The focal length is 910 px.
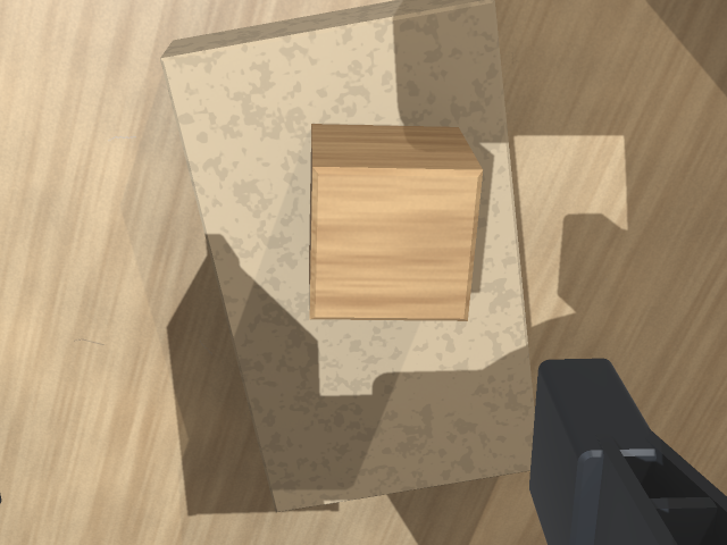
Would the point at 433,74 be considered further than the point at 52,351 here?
No

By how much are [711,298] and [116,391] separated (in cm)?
18.2

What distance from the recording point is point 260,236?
0.231 metres

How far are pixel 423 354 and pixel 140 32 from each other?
113mm

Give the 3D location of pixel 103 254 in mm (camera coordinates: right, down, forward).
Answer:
(-74, -5, 257)

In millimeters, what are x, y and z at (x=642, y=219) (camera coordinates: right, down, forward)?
(80, -15, 262)

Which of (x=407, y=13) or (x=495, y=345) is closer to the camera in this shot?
(x=407, y=13)

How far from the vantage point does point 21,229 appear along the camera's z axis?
0.829ft

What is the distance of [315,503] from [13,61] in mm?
148

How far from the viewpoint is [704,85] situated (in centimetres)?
24.7

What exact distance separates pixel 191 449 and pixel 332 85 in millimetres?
131

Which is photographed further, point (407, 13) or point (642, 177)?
point (642, 177)

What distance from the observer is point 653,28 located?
240 millimetres

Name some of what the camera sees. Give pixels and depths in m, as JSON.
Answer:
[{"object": "cube", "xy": [392, 223], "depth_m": 0.193}, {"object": "box", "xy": [255, 216], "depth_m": 0.229}]

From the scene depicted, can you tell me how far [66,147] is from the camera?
0.244 metres

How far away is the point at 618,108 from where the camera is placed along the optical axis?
0.248 meters

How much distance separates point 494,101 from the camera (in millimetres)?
220

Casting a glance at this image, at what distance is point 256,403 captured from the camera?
0.826 ft
